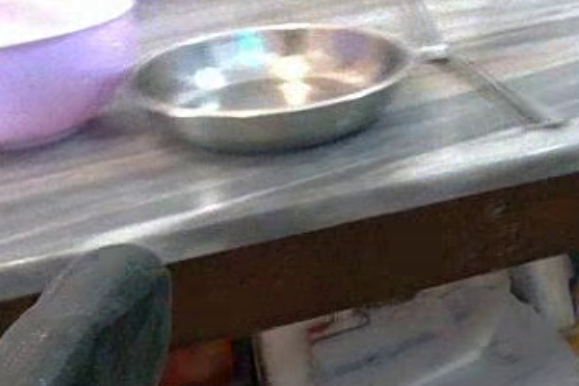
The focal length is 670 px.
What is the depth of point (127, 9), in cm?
35.3
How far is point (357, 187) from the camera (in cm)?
31.3
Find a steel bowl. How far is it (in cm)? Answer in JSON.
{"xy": [294, 84], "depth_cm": 41.3}
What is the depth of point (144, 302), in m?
0.09
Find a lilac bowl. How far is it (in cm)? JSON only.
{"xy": [9, 68], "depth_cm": 31.2}
